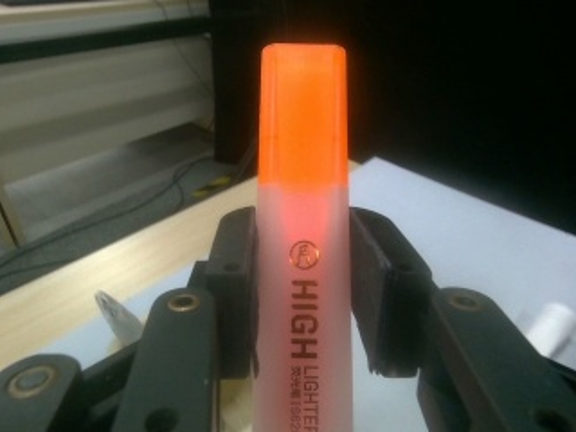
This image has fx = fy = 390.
I want to know how far the highlighter at (303, 243) is from the surface at (45, 288). (Unit: cm)
36.4
Which has the lower depth value, the surface at (45, 288) or the highlighter at (303, 243)?
highlighter at (303, 243)
What's the camera depth reading for the surface at (351, 296)? (Unit: cm)
8.8
